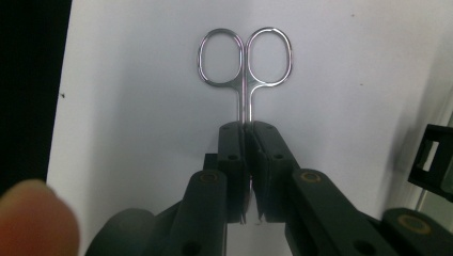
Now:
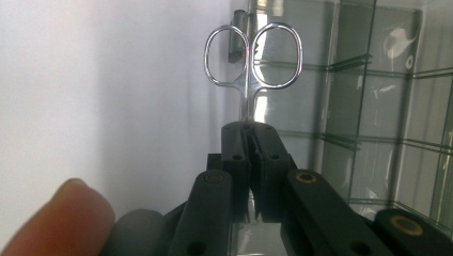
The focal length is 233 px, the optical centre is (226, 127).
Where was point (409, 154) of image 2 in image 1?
out of view
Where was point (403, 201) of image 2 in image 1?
out of view
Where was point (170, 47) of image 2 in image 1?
[318, 138]
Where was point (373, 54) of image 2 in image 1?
out of view
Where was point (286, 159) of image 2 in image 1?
on the gripper
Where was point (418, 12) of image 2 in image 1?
out of view
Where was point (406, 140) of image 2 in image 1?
out of view
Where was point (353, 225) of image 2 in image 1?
on the gripper
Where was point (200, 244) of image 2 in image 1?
on the gripper
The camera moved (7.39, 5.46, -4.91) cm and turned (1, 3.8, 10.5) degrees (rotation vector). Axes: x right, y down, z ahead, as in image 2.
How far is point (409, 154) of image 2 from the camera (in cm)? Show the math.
In image 1: out of view, so can't triangulate
Depth by eye ≈ 17.1 cm
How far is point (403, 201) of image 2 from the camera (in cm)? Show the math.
In image 1: out of view, so can't triangulate
Depth by eye ≈ 17.4 cm
